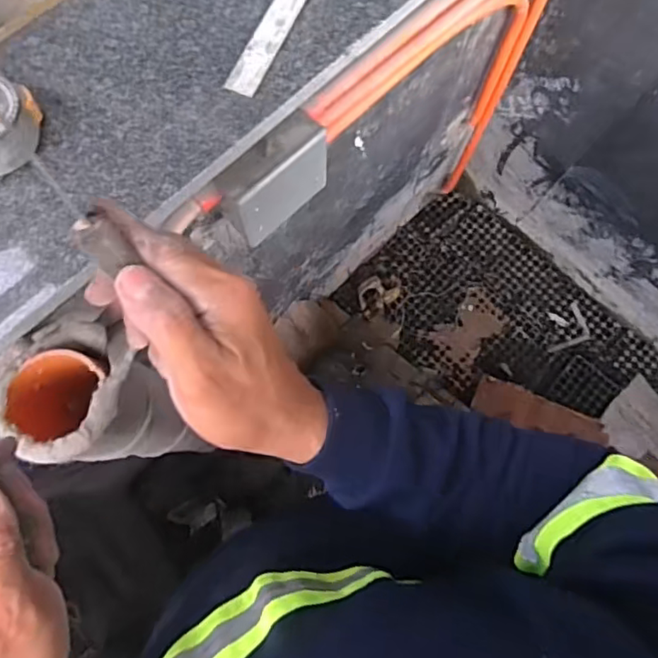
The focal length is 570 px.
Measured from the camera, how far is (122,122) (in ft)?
1.436

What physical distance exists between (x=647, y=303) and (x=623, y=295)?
0.208 ft

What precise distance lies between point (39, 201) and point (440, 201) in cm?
133.0

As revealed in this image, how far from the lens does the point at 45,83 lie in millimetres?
443

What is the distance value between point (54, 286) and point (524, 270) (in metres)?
1.402

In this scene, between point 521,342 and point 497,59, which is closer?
point 497,59

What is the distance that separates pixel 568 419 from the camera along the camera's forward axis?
4.623 ft

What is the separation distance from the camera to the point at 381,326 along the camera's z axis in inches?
60.35

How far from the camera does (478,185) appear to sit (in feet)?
5.169

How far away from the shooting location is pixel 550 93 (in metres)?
1.125

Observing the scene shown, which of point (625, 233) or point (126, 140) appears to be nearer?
point (126, 140)

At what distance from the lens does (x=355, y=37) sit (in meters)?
0.461

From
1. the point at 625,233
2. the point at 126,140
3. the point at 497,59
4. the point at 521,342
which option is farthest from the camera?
the point at 521,342

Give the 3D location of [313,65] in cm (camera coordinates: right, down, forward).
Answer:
(-1.3, -22.1, 45.3)

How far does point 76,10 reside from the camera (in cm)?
45.7

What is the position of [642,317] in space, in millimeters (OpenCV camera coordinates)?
(809, -34, 1462)

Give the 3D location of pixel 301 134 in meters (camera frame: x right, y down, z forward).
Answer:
(-0.027, -0.191, 0.537)

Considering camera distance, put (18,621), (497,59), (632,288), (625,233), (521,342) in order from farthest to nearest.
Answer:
(521,342) > (632,288) > (625,233) > (497,59) > (18,621)

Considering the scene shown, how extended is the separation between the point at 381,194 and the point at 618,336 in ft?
2.744

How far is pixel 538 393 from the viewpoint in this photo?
151.0 centimetres

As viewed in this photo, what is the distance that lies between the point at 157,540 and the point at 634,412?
1.147 m

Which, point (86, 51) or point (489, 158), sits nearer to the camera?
point (86, 51)

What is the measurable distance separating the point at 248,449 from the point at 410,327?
51.01 inches
